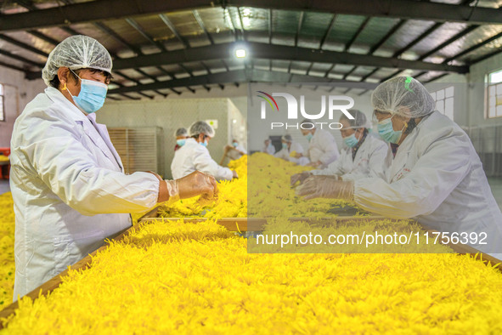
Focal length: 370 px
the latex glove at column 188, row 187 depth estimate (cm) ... 115
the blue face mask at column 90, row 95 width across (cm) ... 14
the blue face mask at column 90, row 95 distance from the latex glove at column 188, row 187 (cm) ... 54
